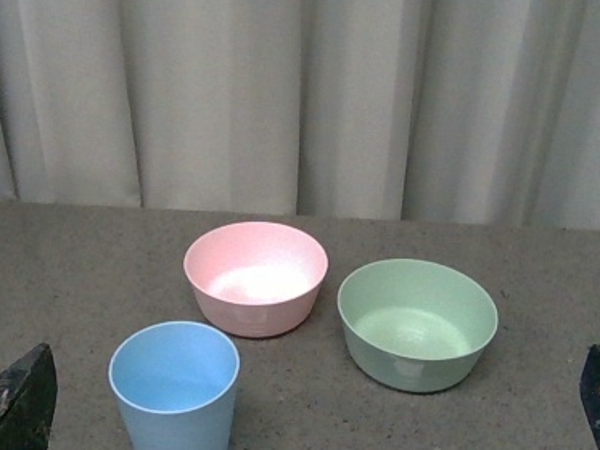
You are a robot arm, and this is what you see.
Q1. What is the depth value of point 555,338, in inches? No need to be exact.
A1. Estimated at 21 in.

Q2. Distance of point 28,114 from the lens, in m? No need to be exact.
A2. Approximately 0.65 m.

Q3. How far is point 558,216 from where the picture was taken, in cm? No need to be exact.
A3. Around 73 cm.

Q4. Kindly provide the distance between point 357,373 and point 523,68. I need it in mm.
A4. The distance is about 332 mm.

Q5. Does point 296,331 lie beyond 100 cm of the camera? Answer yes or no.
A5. no

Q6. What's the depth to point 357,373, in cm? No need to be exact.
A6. Around 49 cm.

